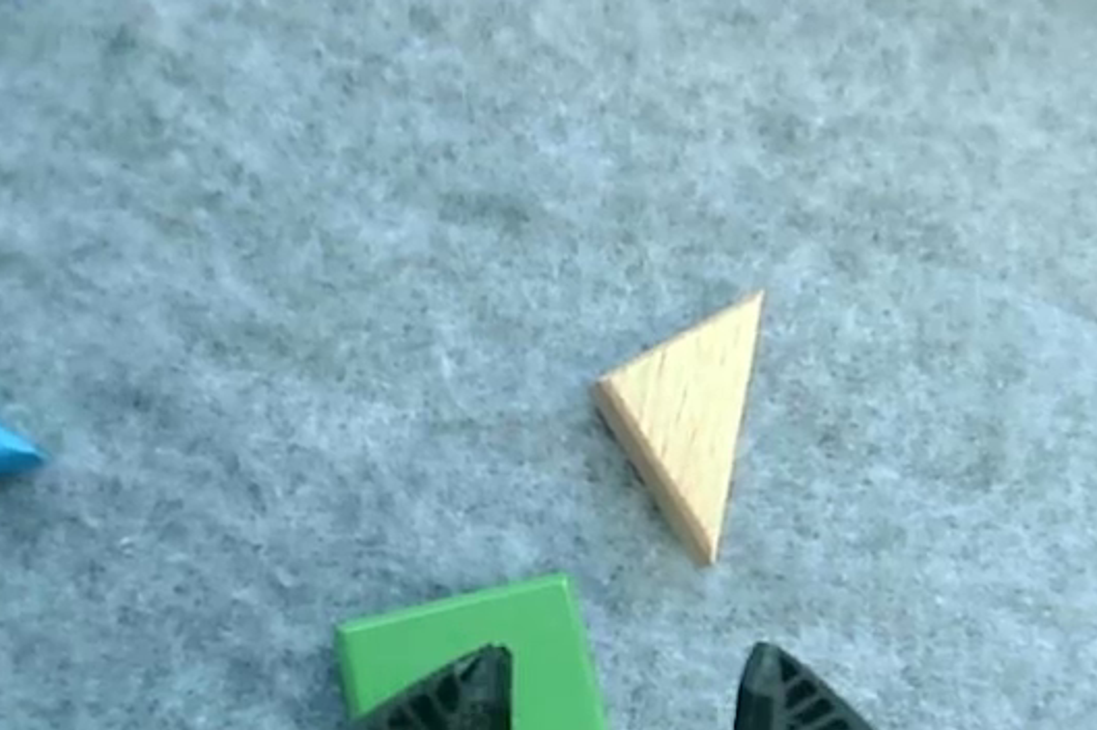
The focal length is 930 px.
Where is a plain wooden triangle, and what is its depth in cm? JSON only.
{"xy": [687, 413], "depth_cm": 15.0}
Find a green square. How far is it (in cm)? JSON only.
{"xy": [554, 716], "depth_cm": 13.7}
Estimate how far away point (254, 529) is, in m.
0.141
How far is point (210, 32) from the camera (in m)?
0.156
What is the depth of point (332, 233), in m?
0.153
